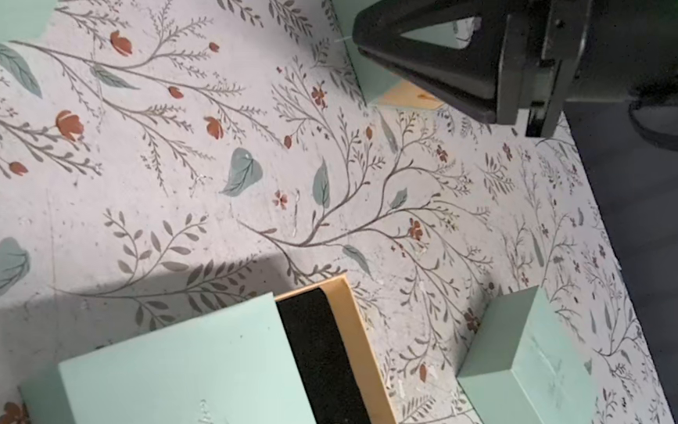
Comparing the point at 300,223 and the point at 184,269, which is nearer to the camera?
the point at 184,269

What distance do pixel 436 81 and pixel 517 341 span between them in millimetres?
170

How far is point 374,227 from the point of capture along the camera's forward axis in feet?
1.125

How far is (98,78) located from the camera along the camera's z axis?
223 mm

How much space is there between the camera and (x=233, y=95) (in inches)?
11.24

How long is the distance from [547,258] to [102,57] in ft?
1.439

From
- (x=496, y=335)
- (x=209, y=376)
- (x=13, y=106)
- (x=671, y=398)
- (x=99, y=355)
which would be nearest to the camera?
(x=99, y=355)

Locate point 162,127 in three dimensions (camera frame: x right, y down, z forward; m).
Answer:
(-0.083, -0.037, 0.240)

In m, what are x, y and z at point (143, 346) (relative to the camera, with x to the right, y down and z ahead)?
(-0.061, 0.039, 0.153)

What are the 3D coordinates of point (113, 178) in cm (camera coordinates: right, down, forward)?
(-9.5, -1.3, 21.0)

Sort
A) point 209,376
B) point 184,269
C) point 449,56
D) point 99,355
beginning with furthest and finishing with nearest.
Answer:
point 449,56 > point 184,269 > point 209,376 > point 99,355

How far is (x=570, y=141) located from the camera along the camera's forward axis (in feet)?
2.351

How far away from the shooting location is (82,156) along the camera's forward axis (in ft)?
0.665

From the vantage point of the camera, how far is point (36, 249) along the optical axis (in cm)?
17.4

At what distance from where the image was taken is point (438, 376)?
1.114 feet

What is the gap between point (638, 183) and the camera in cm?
71.7

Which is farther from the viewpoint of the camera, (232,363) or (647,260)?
(647,260)

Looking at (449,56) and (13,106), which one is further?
(449,56)

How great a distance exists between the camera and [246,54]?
12.05 inches

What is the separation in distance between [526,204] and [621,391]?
199mm

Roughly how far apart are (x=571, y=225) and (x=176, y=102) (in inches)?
19.05

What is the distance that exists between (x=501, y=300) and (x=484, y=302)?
12 millimetres

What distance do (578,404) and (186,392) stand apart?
0.316 metres
